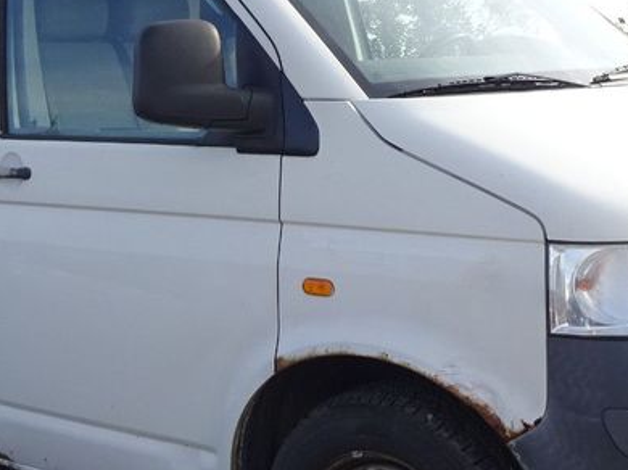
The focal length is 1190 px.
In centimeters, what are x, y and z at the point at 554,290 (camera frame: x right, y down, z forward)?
(51, 12, 249)

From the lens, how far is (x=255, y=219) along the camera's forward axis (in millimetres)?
2959

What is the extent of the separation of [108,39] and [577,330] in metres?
1.63

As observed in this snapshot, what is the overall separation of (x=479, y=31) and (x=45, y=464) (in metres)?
1.82

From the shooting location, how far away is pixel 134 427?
3311mm

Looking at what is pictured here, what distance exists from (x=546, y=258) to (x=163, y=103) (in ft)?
3.23

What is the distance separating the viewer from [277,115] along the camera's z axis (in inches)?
114

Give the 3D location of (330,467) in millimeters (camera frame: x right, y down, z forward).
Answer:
(41, 572, 2894)

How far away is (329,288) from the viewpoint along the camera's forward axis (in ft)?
9.23

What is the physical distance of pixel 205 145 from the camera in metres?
3.05

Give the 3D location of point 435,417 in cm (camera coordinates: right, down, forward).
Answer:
(28, 42, 270)

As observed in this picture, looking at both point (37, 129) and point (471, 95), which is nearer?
point (471, 95)

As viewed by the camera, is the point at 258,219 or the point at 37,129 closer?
the point at 258,219

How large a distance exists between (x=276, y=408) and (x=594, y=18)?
1.71 m

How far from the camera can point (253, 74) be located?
297 centimetres

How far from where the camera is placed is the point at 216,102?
2851mm

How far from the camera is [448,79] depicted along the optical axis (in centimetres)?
301

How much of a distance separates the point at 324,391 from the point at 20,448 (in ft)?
3.65

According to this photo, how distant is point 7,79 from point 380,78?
51.1 inches

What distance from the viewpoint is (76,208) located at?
3361mm
